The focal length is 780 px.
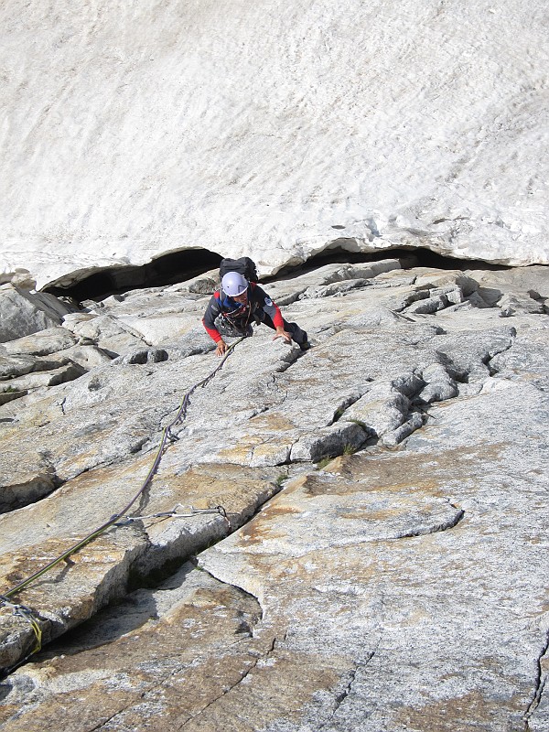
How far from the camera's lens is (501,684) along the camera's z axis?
14.0 ft

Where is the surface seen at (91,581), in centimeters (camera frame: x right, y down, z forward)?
(-132, 155, 559)

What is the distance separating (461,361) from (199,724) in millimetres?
6825

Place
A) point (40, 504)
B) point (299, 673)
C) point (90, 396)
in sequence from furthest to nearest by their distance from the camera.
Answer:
point (90, 396) > point (40, 504) > point (299, 673)

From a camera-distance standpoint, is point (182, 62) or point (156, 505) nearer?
point (156, 505)

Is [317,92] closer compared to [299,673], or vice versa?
[299,673]

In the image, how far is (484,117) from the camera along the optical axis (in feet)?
65.9

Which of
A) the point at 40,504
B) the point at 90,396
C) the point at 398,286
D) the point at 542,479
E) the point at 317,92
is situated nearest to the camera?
the point at 542,479

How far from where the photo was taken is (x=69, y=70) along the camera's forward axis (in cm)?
2480

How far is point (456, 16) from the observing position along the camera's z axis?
21328 mm

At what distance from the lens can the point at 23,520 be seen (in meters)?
7.74

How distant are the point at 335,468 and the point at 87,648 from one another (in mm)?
3054

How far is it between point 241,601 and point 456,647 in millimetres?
1599

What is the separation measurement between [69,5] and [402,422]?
915 inches

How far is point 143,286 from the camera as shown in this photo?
22.0 metres

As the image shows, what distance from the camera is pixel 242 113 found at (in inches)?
864

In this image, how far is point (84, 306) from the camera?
19.6 metres

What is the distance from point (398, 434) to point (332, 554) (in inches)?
96.2

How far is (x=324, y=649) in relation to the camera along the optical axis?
4836 millimetres

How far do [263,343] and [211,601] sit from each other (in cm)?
678

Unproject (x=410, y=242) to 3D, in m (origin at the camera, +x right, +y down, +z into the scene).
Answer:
(3.24, -2.95, 18.48)

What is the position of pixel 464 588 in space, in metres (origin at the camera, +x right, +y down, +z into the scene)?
(1.27, 1.49, 5.18)

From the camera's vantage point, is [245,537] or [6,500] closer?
[245,537]
